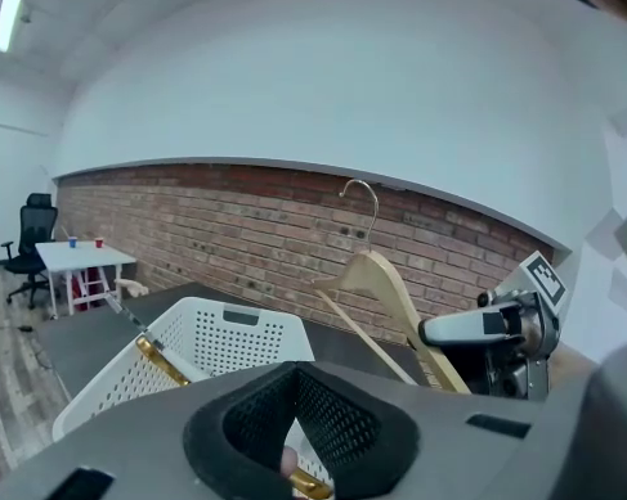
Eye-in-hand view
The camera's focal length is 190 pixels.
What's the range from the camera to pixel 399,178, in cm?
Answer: The z-distance from the camera to pixel 399,178 is 68.8 centimetres.
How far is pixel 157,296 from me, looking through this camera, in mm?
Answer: The estimated depth of pixel 157,296 from the camera is 691 millimetres.
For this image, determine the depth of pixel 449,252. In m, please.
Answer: The z-distance from the camera to pixel 449,252 is 0.787 metres.
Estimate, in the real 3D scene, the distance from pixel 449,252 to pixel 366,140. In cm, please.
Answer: Pixel 449,252 and pixel 366,140 sit about 59.0 centimetres from each other.
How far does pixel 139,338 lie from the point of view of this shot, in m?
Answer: The range from the camera to pixel 139,338 is 0.175 metres.
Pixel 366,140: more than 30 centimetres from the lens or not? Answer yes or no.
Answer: yes
